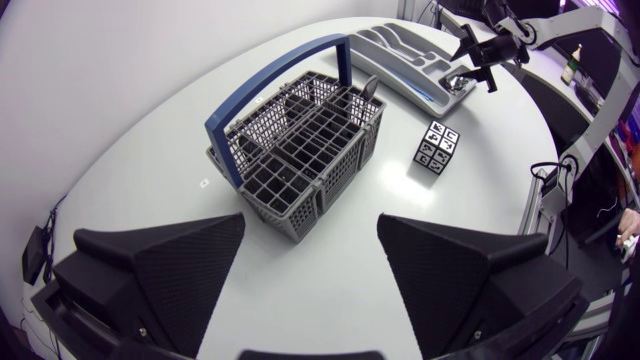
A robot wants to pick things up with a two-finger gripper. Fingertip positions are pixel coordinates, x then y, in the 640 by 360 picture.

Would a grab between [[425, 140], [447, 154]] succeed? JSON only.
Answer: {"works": false, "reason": "too_narrow"}

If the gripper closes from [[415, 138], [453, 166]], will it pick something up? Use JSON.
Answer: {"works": true}

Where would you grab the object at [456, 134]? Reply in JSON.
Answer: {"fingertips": [[417, 136], [455, 158]]}

